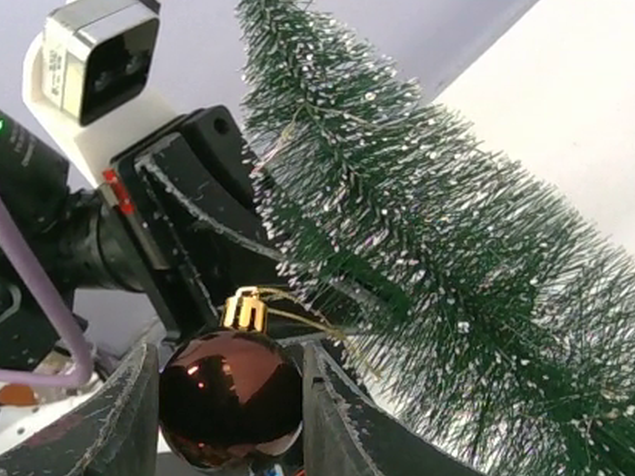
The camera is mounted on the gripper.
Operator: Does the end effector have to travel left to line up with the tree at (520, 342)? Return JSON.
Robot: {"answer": false}
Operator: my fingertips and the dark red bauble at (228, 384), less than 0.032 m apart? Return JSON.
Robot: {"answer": true}
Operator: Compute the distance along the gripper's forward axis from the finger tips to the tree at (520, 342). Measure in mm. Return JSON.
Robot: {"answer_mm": 24}
